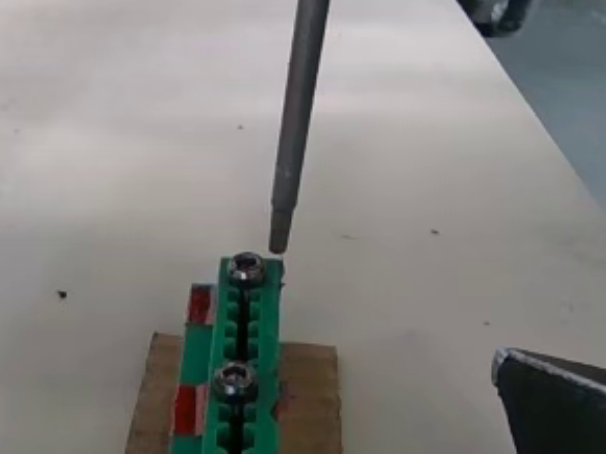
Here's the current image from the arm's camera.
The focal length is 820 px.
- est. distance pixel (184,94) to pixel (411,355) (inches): 3.3
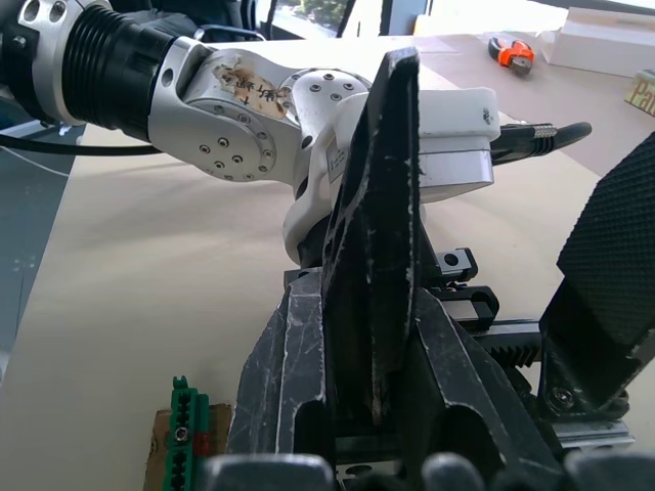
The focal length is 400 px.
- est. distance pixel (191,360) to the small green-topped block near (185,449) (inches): 1.8
